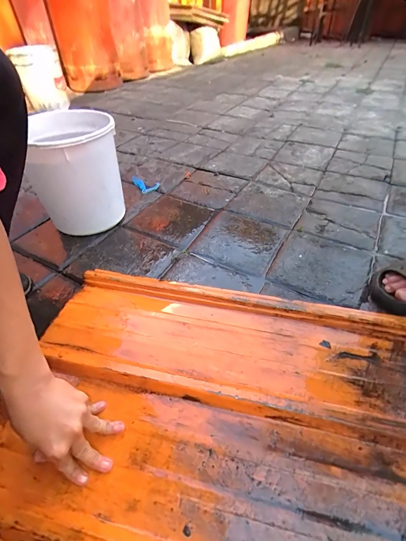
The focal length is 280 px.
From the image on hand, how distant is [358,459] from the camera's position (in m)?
0.36

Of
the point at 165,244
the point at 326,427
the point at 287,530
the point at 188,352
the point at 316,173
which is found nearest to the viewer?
the point at 287,530

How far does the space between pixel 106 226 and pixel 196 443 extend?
57.6 cm

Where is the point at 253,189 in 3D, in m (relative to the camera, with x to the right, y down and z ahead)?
(0.173, -0.277, 0.946)

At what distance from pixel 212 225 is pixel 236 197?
0.586ft

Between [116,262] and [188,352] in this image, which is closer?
[188,352]

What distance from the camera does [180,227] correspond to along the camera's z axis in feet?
2.55

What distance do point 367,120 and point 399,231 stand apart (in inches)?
43.29

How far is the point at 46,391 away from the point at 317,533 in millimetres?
362

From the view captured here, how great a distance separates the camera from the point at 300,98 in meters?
2.12

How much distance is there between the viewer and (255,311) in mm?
540

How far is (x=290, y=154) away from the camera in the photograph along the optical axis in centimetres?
118.0

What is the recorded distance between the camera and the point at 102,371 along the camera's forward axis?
1.438 ft

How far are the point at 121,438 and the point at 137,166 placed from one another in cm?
98.8

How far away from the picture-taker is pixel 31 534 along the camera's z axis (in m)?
0.32

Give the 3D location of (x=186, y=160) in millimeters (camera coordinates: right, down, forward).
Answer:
(-65, -440, 1103)

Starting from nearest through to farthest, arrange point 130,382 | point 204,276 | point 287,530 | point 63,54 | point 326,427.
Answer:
point 287,530 < point 326,427 < point 130,382 < point 204,276 < point 63,54

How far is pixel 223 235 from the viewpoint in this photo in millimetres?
749

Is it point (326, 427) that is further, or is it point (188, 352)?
point (188, 352)

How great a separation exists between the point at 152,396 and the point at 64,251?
1.721ft

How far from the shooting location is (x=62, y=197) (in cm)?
65.8

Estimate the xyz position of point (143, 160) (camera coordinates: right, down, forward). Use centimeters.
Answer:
(-24.3, -45.5, 113.9)

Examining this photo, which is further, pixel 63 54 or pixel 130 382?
pixel 63 54
